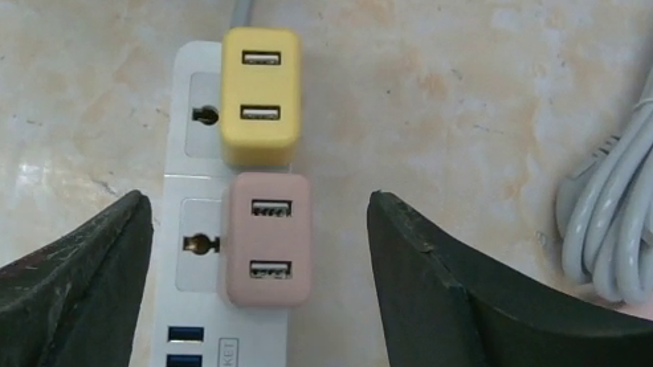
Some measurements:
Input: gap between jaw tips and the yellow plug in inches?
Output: approx. 1.4 inches
